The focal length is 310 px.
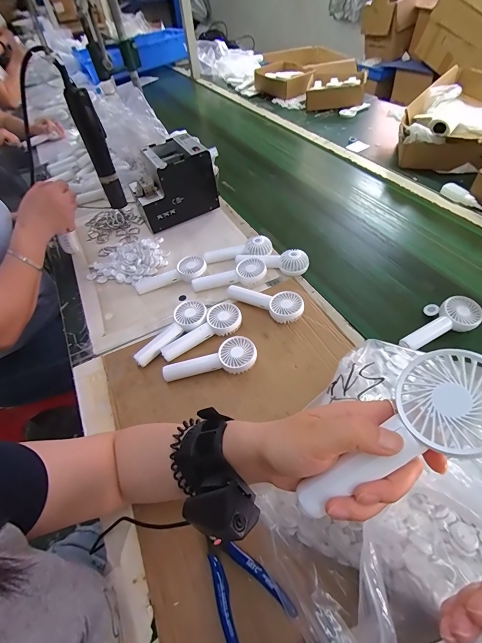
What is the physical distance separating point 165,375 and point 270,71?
4.725 feet

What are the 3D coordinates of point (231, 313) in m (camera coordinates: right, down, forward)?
(-0.016, -0.014, 0.524)

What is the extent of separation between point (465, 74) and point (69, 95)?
0.981 metres

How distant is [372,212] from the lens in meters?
0.743

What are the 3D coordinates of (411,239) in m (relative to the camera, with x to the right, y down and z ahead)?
(0.372, -0.178, 0.675)

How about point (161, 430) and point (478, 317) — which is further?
point (478, 317)

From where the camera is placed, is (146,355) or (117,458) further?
(146,355)

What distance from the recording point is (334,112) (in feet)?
3.827

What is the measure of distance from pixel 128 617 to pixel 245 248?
567 mm

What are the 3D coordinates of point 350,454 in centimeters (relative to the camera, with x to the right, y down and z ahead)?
(7.0, 8.5, 19.8)

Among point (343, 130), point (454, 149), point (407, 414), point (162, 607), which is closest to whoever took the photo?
point (407, 414)

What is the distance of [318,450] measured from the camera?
0.190 meters

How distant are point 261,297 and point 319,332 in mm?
117

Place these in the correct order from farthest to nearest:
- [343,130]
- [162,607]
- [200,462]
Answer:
1. [343,130]
2. [162,607]
3. [200,462]

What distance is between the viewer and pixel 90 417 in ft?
1.487

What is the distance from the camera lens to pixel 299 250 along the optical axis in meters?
0.606

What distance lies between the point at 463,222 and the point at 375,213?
184mm

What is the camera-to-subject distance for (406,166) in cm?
83.4

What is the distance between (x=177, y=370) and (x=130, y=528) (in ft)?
0.669

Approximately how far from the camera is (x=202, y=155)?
2.208ft

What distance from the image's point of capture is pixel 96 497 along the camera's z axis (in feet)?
0.979

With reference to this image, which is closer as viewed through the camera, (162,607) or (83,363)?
(162,607)

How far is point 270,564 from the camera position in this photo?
1.061 feet
